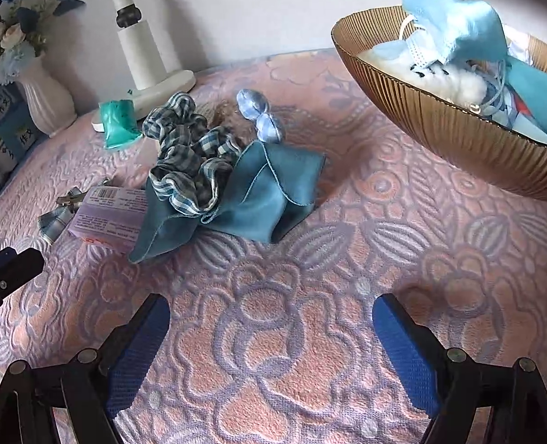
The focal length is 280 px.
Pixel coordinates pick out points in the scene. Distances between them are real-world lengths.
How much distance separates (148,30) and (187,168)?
31.7 cm

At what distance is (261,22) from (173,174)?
0.340m

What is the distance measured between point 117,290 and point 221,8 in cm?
39.0

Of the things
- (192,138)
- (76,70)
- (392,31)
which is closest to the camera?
(192,138)

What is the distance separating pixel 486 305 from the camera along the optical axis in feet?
0.333

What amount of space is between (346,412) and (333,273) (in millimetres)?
67

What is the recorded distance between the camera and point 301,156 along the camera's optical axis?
0.130 metres

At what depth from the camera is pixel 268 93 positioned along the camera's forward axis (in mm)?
258

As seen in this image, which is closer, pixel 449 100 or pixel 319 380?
pixel 319 380

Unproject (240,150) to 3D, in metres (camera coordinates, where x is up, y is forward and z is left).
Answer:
(0.037, 0.143, 0.017)

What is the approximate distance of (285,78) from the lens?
0.272 metres

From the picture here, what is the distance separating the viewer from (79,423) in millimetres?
39

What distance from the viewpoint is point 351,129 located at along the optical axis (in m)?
0.198

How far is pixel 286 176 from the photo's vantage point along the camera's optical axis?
0.426 feet

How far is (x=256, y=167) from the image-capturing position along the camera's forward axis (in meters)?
0.135

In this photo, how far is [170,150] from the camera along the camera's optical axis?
135 mm

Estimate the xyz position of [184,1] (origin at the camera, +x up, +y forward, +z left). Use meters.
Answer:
(0.327, 0.302, 0.131)

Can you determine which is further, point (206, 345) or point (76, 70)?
point (76, 70)

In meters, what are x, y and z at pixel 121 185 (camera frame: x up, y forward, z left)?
(0.033, 0.221, 0.136)

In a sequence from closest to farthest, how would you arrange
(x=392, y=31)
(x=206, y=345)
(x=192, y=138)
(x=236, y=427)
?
(x=236, y=427) < (x=206, y=345) < (x=192, y=138) < (x=392, y=31)

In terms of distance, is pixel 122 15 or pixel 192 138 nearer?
pixel 192 138

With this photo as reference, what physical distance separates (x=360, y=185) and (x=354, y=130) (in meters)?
0.058

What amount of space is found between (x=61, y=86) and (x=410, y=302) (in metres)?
0.629
